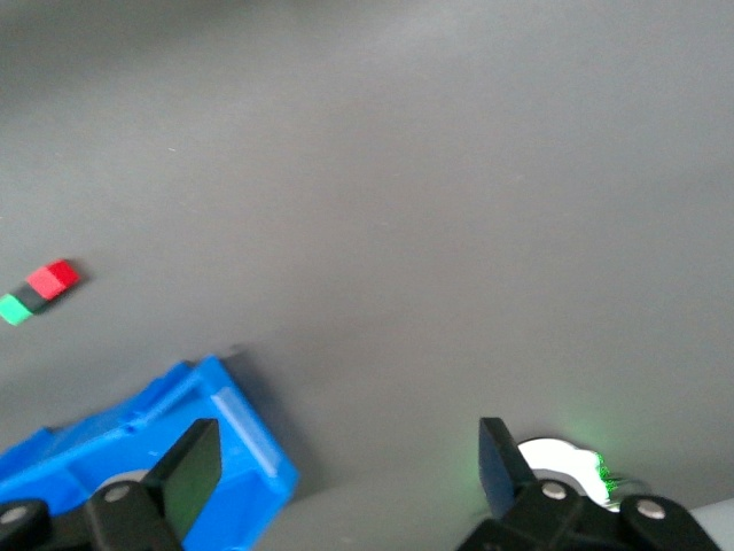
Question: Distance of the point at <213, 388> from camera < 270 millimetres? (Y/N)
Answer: N

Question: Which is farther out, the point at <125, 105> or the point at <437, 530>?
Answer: the point at <437, 530>

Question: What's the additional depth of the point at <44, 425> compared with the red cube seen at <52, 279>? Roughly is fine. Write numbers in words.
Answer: one hundred fifteen millimetres

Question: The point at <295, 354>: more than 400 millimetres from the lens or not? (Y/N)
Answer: Y

